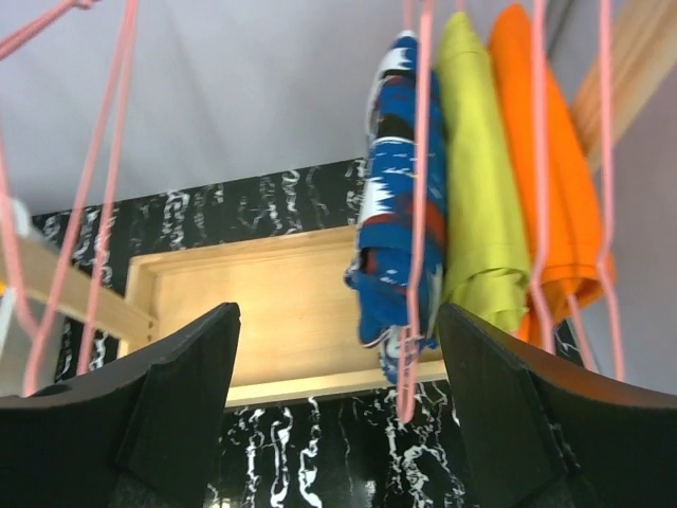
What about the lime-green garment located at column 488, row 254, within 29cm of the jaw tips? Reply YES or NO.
YES
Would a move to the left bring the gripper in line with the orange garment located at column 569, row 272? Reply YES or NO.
NO
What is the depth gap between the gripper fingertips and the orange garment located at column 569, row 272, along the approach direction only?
~8.2cm
